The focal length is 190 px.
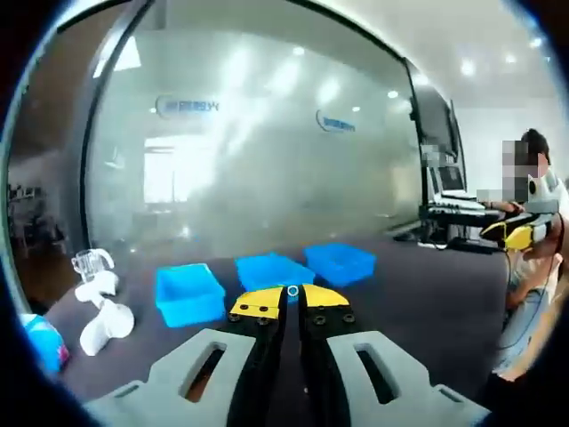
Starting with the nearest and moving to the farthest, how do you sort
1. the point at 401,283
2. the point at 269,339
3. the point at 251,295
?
the point at 269,339
the point at 251,295
the point at 401,283

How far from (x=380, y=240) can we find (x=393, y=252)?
163 mm

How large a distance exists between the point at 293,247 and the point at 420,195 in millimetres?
1129

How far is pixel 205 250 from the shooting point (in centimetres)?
58.3

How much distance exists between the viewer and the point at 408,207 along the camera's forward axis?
43.69 inches

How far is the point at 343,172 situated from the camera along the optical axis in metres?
0.827

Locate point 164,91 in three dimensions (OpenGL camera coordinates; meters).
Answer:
(-0.454, 0.415, -0.473)

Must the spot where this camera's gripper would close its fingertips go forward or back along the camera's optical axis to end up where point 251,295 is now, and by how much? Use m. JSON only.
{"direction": "back", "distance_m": 0.034}

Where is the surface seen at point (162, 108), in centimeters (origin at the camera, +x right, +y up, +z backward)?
(-44.4, 33.8, -48.1)

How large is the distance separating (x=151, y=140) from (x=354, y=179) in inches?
33.92

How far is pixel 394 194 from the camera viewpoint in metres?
1.020

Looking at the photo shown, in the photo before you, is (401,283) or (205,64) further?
(205,64)

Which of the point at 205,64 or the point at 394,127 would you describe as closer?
the point at 205,64

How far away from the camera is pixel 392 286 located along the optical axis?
1.117 feet

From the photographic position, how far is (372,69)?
0.952 metres

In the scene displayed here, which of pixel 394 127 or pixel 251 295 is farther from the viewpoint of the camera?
pixel 394 127

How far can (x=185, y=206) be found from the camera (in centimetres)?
54.8

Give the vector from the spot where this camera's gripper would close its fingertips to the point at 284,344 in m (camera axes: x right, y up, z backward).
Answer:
(-0.004, -0.139, -0.084)

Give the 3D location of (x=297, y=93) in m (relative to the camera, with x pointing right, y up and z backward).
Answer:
(0.032, 0.480, -0.707)

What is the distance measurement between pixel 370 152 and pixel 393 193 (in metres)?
0.306

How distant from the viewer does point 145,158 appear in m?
0.474

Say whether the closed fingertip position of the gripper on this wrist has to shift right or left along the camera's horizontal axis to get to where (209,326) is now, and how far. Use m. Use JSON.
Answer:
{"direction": "left", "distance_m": 0.127}

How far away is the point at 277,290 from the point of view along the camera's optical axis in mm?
99

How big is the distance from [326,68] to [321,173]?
1.878ft

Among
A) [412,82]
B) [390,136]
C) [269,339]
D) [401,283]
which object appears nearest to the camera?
[269,339]

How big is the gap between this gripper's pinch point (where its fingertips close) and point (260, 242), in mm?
560

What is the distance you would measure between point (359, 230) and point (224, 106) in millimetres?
814
